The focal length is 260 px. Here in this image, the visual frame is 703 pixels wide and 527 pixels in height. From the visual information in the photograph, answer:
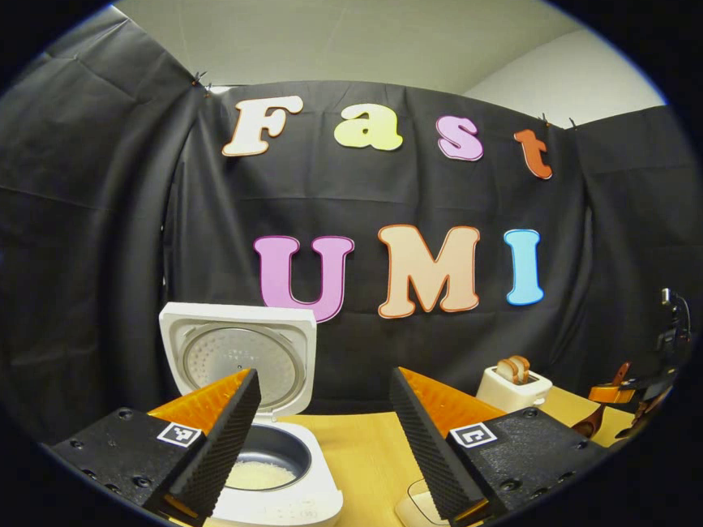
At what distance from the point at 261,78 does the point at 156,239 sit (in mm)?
963

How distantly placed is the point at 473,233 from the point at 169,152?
3.449 feet

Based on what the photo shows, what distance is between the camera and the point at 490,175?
795mm

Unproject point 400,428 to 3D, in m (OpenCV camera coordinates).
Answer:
(0.134, 0.473, 0.525)

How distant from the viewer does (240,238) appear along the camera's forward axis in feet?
2.45

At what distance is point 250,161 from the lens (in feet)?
2.51

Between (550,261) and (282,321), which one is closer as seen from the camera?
(282,321)

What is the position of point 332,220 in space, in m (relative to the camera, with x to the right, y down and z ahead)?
(-0.056, -0.142, 0.751)

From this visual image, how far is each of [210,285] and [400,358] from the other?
633mm

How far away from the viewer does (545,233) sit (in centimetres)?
77.6

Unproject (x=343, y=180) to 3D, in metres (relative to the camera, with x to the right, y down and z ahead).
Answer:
(-0.022, -0.291, 0.763)

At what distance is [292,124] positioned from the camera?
78.4 cm

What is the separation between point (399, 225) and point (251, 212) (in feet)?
1.50

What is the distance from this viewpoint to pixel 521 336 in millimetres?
736

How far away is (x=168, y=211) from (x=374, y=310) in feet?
2.42

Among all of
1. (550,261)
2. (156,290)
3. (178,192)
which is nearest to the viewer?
(156,290)

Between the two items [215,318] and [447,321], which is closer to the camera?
[215,318]

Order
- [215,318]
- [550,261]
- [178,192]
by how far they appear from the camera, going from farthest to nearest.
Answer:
[550,261] > [178,192] > [215,318]

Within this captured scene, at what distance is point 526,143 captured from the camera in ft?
2.70

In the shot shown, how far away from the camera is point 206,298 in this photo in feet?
2.28

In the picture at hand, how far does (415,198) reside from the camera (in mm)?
761

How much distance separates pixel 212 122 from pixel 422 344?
1170 millimetres

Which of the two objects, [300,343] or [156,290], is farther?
[156,290]
